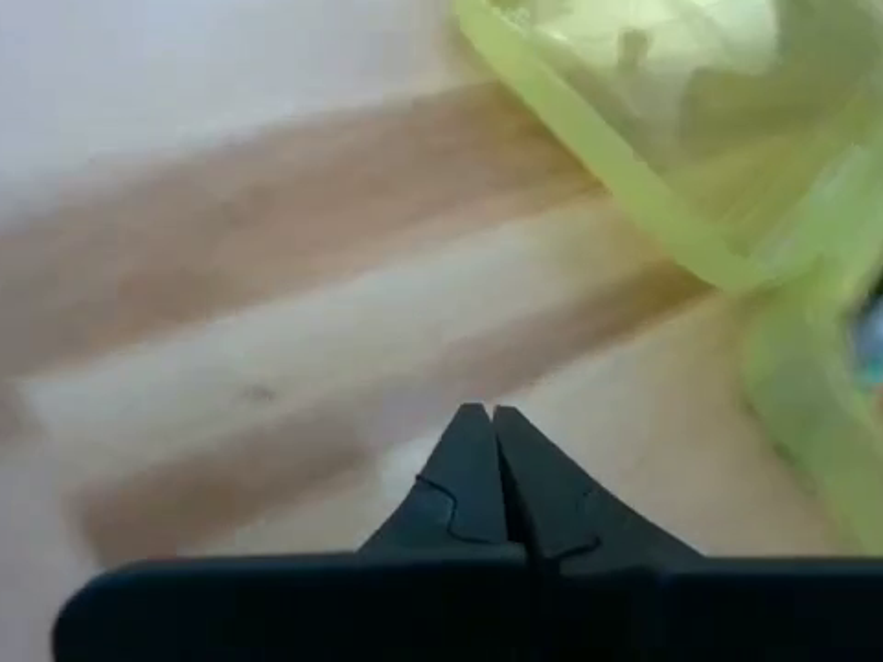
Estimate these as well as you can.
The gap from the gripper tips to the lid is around 219 millimeters.
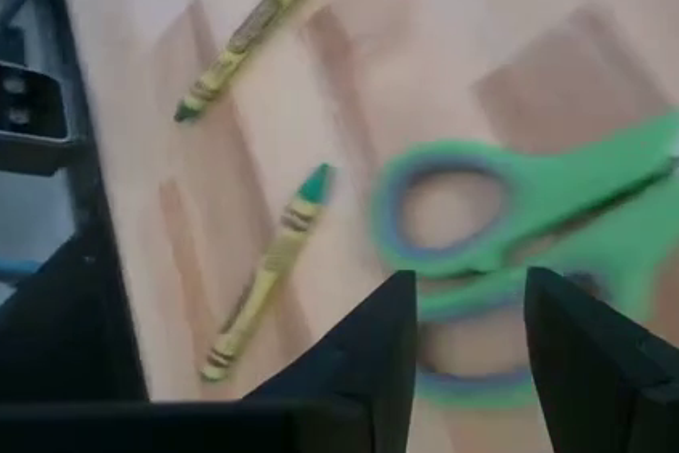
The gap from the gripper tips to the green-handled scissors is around 55 millimeters.
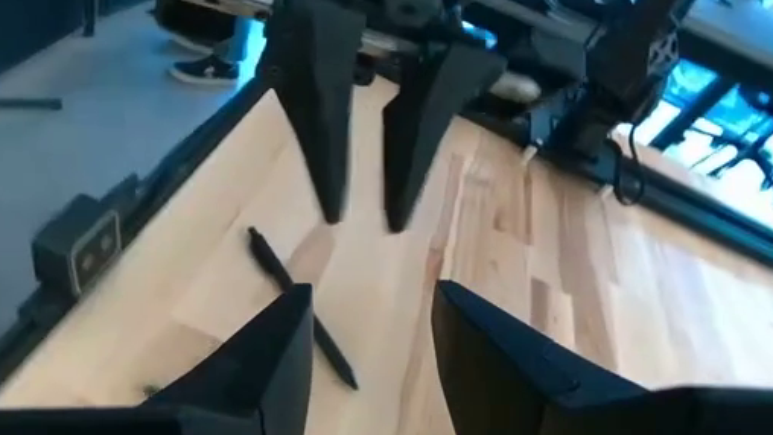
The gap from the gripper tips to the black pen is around 273 millimeters.
